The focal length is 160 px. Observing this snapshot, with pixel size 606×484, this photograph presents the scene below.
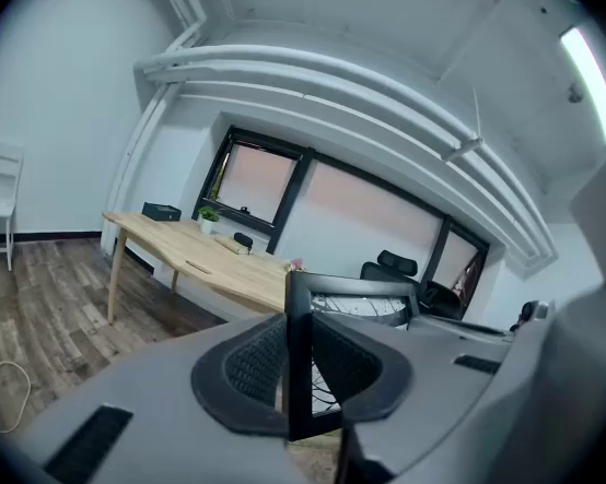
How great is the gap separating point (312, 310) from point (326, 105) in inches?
58.43

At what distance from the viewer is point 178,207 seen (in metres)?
1.280

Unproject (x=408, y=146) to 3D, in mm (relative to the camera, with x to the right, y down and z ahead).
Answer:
(898, -801, 1139)

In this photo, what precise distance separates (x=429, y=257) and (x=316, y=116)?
6.081 ft

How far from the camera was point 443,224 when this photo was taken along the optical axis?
153.4cm

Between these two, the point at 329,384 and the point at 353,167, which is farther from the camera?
the point at 353,167

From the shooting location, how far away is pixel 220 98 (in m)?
1.183

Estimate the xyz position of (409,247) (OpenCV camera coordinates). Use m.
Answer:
(1.162, 0.065, 1.621)

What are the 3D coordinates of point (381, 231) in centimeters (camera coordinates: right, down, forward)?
(80.9, -11.0, 161.1)

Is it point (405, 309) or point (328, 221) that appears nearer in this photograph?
point (405, 309)

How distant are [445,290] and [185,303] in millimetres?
1980

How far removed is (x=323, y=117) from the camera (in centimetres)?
117.7

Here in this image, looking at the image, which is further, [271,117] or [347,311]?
[271,117]

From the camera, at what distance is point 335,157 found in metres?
1.482

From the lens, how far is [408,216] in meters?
1.594

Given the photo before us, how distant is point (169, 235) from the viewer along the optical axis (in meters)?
0.705

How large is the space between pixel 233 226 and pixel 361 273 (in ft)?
4.261

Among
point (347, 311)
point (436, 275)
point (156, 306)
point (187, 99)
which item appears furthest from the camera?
point (436, 275)

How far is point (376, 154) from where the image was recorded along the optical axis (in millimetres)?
1209

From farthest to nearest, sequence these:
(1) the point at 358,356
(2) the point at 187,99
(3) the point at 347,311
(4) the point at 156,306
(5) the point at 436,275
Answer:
(5) the point at 436,275 > (2) the point at 187,99 > (4) the point at 156,306 > (3) the point at 347,311 > (1) the point at 358,356

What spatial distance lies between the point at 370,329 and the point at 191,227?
1258 mm

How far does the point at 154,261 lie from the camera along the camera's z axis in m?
1.305

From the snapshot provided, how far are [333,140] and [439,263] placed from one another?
5.926ft
